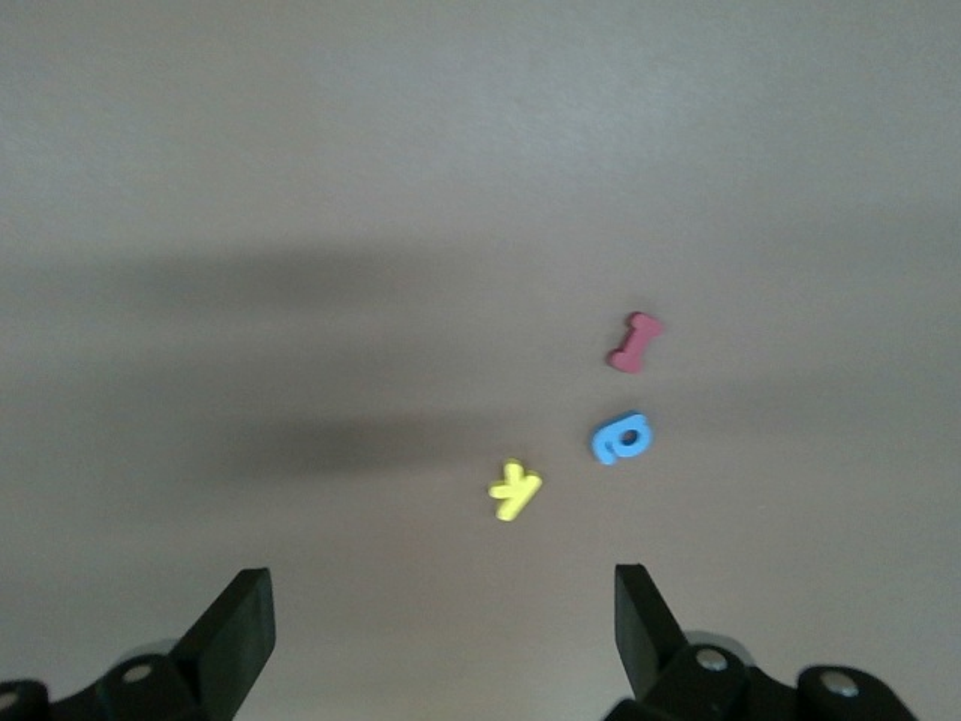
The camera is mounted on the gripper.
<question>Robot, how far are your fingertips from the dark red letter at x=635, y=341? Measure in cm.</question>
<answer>18.9 cm</answer>
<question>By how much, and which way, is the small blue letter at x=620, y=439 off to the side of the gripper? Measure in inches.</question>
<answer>right: 3.6 in</answer>
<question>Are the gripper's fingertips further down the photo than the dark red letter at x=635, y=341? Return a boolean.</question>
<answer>true</answer>
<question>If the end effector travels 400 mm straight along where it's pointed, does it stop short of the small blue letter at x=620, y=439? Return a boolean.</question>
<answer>false</answer>
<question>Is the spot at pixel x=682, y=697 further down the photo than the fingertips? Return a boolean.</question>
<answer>true</answer>
